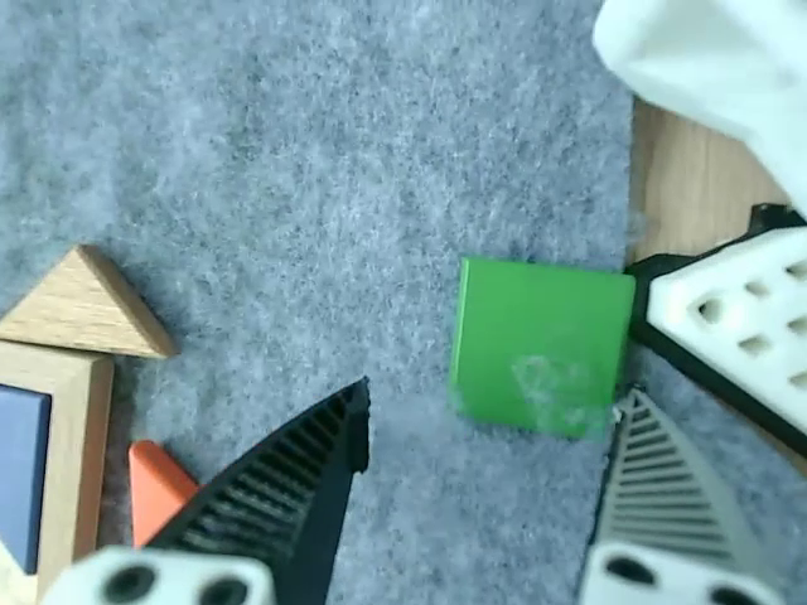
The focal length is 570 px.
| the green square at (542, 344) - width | 3 cm. |
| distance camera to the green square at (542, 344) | 12 cm. |
